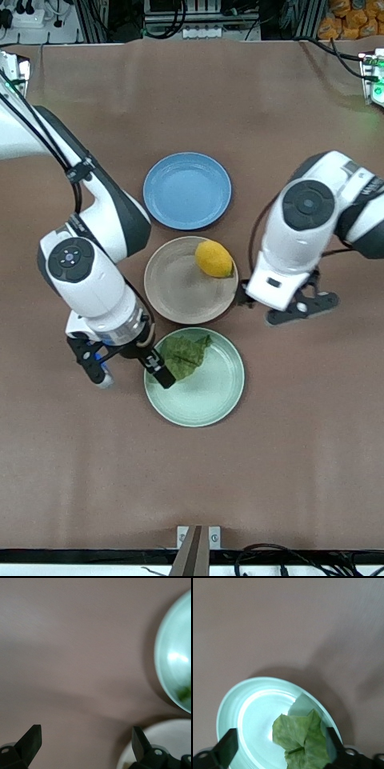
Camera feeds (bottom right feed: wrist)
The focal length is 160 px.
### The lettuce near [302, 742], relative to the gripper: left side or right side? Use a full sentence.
With respect to the fingers, the lettuce near [302, 742] is located on the right.

